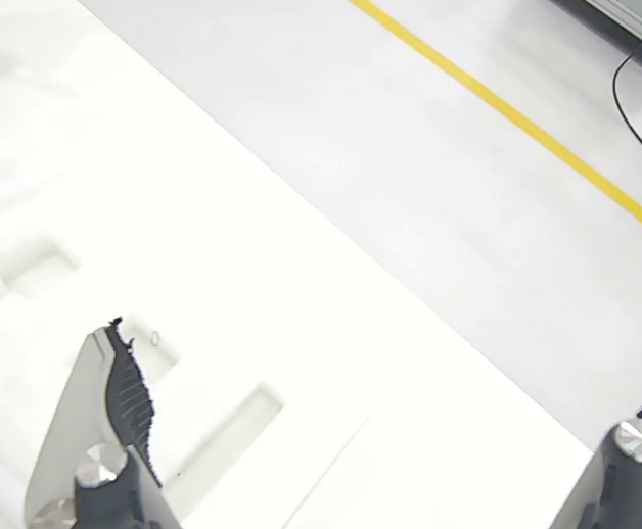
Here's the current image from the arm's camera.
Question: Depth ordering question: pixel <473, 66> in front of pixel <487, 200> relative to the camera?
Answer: no

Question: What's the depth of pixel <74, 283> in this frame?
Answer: approximately 34.5 cm

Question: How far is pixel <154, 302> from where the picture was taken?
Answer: approximately 35.0 cm

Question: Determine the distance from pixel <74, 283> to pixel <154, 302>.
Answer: approximately 5.2 cm

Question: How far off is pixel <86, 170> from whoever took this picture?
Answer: approximately 39.8 cm

